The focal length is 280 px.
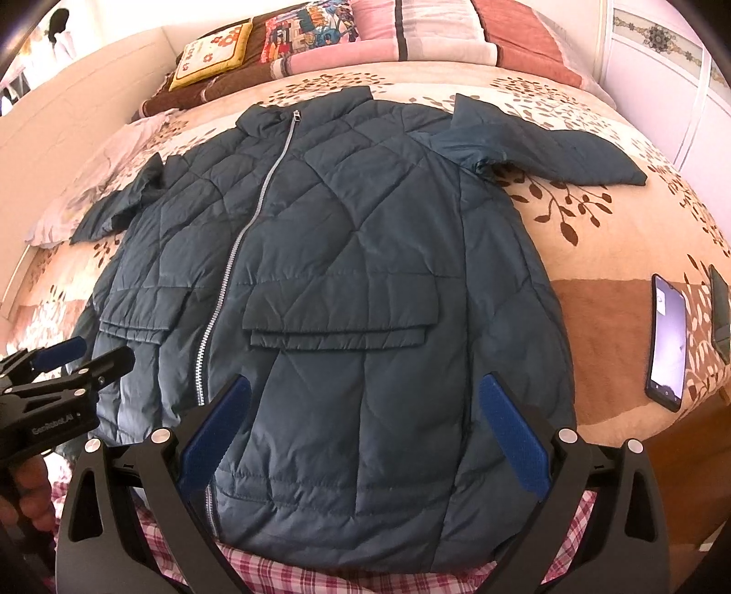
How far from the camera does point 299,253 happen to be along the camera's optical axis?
0.224 m

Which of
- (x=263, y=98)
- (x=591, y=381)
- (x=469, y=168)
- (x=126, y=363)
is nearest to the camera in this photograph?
(x=126, y=363)

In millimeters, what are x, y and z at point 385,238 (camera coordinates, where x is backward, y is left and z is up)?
(-224, -18, 50)

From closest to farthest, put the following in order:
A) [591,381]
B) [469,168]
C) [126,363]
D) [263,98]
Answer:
[126,363] → [591,381] → [469,168] → [263,98]

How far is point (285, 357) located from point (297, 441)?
5.8 cm

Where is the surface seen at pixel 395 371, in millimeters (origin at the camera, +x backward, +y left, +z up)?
(-174, -21, -45)

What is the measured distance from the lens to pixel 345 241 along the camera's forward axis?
0.743 ft

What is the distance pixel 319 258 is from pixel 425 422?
14.3cm

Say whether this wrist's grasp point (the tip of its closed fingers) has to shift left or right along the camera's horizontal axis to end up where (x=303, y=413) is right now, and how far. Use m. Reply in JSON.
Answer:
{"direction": "left", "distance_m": 0.039}

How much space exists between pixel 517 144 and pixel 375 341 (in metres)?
0.273

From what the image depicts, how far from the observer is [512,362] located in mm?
165

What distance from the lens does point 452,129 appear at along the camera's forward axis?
0.283 m

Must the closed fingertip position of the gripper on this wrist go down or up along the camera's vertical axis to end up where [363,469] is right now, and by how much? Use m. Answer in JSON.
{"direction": "down", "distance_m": 0.065}

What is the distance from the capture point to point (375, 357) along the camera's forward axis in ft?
0.593

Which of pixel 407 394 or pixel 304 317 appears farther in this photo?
pixel 304 317

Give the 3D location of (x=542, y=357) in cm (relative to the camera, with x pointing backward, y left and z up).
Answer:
(-15.8, -12.0, -3.8)

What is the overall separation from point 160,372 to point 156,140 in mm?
877

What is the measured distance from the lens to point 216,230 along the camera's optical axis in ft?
0.840

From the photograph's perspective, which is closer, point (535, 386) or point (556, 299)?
point (535, 386)

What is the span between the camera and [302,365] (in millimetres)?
183

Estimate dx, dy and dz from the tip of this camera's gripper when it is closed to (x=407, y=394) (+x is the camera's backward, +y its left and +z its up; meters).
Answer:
(-0.037, -0.027, -0.021)

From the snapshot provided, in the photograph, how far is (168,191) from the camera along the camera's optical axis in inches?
13.02

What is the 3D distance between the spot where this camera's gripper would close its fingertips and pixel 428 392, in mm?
57

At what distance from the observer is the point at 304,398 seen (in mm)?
172

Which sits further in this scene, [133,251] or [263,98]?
[263,98]

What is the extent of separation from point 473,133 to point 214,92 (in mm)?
998

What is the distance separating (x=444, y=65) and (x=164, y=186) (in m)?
0.833
